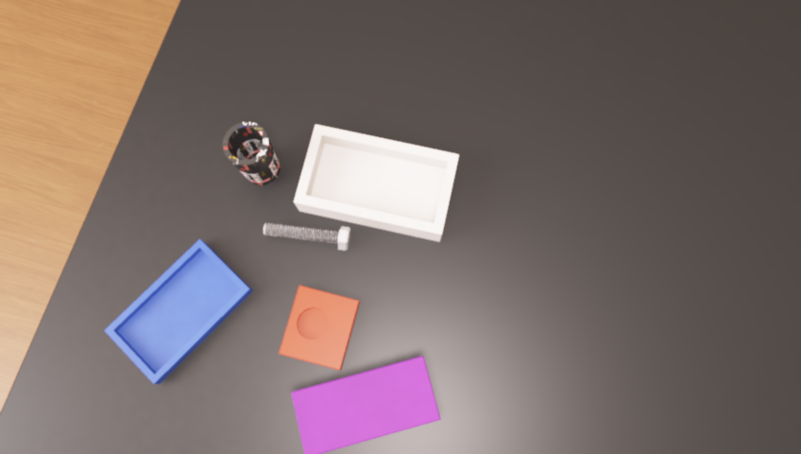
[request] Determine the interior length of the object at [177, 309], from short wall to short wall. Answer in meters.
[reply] About 0.102 meters
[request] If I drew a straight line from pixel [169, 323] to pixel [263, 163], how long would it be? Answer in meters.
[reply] About 0.166 meters
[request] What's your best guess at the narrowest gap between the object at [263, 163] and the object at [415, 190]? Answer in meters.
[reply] About 0.027 meters
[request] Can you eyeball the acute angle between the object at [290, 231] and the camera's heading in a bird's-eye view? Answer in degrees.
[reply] About 81°
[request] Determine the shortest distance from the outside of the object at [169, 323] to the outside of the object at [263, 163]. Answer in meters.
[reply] About 0.070 meters
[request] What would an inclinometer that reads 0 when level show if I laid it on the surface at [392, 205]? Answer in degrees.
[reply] About 0°
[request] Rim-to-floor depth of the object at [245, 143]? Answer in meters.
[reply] About 0.060 meters
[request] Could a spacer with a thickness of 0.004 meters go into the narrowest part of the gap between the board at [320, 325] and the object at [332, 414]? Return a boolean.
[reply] True
